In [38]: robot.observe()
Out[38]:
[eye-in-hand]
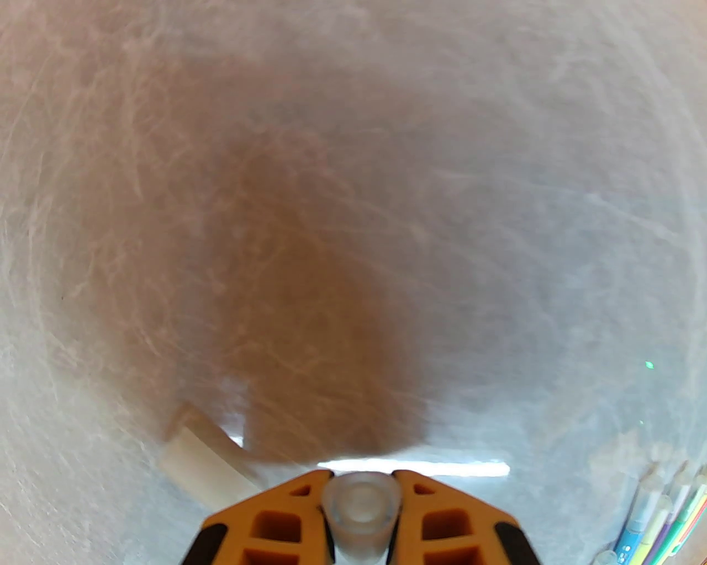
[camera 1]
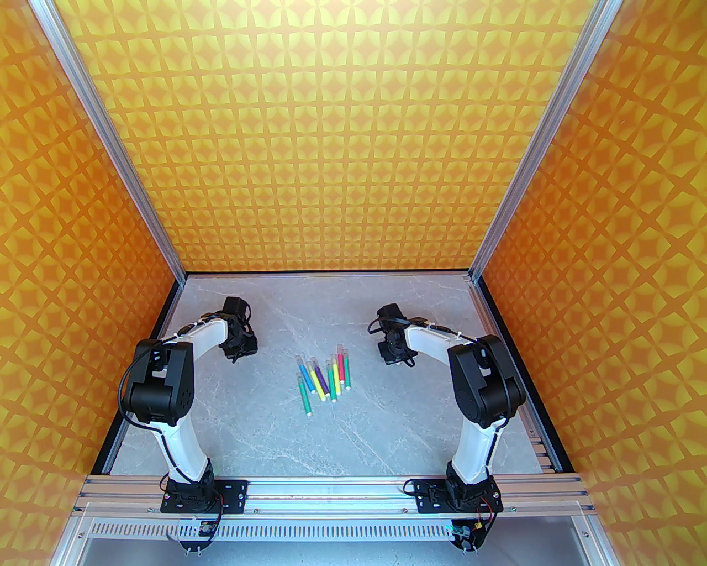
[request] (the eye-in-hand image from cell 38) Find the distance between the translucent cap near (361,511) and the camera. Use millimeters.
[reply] The camera is 67 millimetres from the translucent cap near (361,511).
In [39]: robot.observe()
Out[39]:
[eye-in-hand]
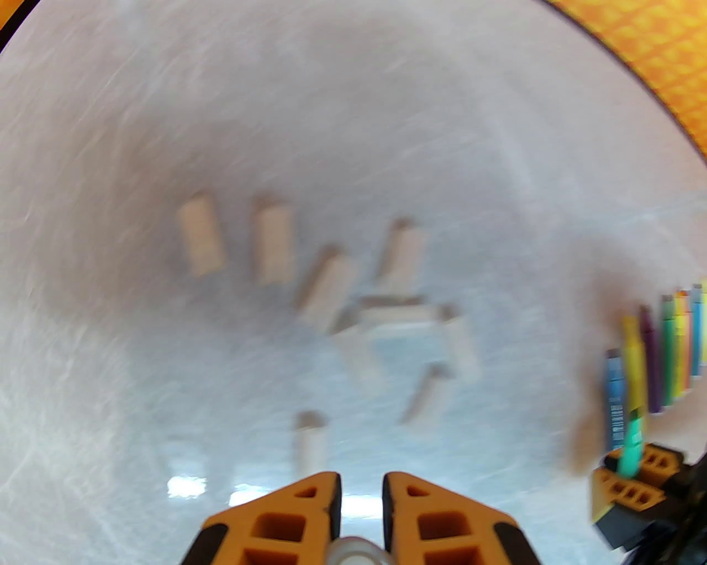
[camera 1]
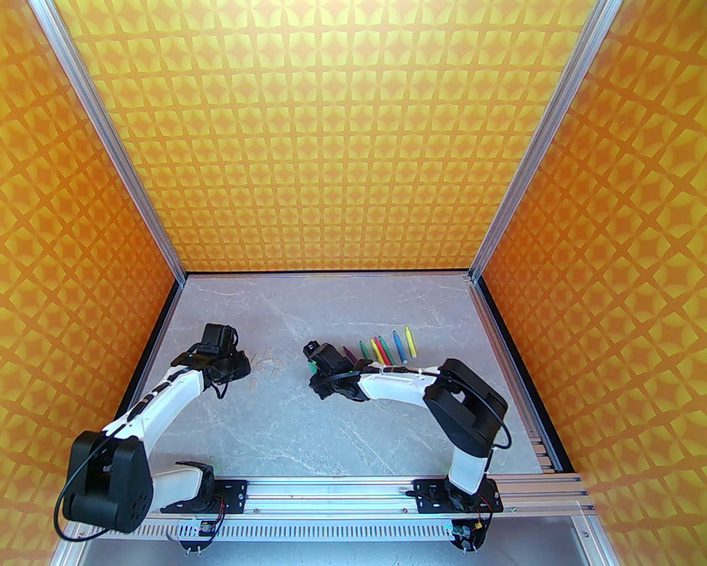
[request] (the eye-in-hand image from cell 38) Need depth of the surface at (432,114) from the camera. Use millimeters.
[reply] Estimated at 85 millimetres.
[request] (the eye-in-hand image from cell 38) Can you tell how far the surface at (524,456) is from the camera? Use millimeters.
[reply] About 108 millimetres from the camera.
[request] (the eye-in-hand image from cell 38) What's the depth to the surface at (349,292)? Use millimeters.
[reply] I'd say 92 millimetres.
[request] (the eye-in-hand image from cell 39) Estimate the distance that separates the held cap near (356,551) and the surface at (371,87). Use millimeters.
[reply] Straight line: 227 millimetres.
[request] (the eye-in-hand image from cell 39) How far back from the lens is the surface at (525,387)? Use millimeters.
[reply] The surface at (525,387) sits about 218 millimetres away.
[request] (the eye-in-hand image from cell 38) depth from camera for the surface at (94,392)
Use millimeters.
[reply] It's about 90 millimetres away.
